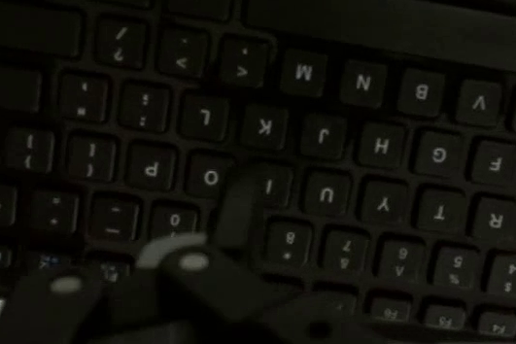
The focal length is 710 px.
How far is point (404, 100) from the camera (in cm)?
22.5
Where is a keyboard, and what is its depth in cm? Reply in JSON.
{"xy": [5, 51], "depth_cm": 21.7}
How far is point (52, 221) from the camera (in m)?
0.227
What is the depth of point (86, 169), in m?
0.224
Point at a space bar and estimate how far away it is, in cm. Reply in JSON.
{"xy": [298, 7], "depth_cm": 21.7}
